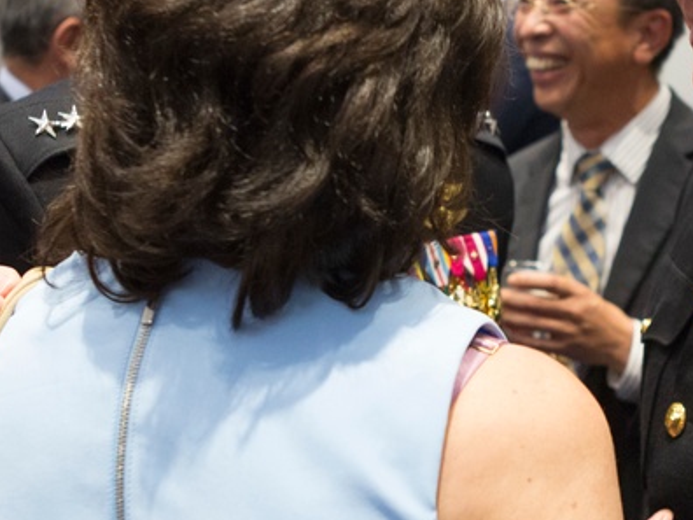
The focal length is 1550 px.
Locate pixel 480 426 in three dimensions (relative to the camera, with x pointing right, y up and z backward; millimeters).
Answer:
(77, -96, -883)

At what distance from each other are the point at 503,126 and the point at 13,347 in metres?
2.80

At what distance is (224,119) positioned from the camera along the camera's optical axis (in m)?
0.93

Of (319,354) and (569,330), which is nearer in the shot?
(319,354)

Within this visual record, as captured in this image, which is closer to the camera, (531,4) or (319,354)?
(319,354)

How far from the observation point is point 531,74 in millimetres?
3222

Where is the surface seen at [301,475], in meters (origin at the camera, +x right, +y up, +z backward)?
(-0.03, -0.13, -0.90)

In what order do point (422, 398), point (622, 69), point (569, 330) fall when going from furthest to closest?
1. point (622, 69)
2. point (569, 330)
3. point (422, 398)

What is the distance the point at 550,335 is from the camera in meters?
2.15

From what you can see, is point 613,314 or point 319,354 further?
point 613,314

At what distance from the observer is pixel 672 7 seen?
126 inches

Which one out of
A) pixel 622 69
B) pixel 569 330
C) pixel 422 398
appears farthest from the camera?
pixel 622 69

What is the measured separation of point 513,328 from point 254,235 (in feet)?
4.35

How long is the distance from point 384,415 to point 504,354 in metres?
0.08

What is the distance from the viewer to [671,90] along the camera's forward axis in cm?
316

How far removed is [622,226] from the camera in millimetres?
2987

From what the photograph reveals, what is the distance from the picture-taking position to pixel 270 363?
93cm

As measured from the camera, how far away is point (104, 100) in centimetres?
97

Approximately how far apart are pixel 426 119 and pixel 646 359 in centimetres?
88

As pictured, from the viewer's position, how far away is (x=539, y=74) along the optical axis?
3.18 meters

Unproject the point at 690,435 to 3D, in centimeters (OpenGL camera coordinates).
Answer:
(35, -18, -157)

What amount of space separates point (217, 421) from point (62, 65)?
233 centimetres

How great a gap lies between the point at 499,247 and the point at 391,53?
119 centimetres
